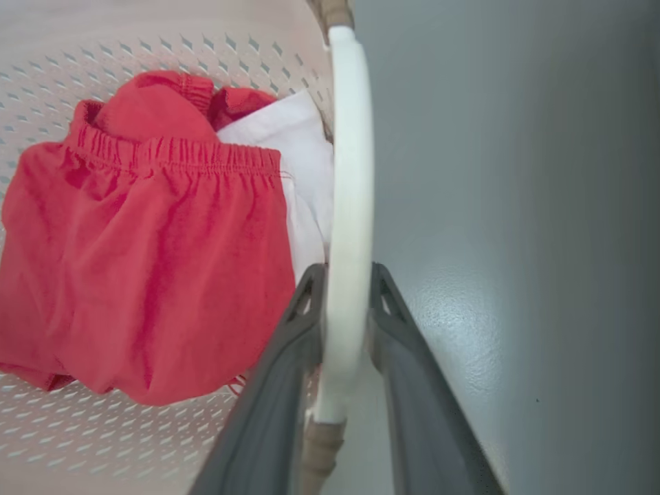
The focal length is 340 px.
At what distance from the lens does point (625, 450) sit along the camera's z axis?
0.16 m

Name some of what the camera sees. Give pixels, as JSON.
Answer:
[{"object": "white cloth", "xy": [300, 158]}]

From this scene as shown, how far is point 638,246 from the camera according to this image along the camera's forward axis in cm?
17.0

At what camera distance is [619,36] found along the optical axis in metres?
0.18

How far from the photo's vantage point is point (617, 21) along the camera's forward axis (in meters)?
0.18

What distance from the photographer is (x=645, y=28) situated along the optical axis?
16.3 centimetres

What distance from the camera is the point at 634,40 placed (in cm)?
17.1
